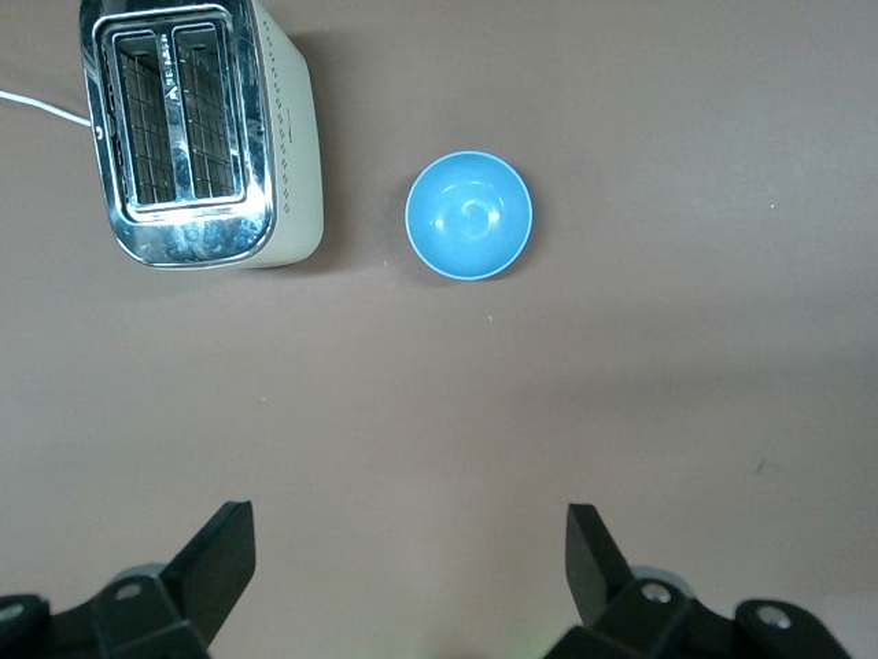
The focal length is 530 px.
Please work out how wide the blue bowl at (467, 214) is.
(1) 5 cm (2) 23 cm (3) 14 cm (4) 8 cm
3
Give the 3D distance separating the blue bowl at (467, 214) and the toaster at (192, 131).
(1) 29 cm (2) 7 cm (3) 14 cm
1
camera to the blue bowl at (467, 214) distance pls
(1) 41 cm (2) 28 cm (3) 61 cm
3
